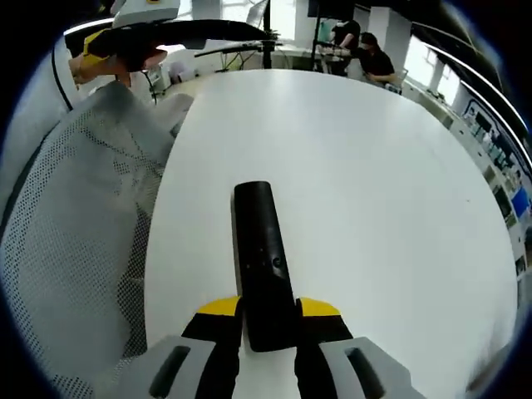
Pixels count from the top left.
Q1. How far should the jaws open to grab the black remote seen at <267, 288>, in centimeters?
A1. Around 3.5 cm, I'd say.

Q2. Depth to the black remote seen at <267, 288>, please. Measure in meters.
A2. Around 0.116 m.

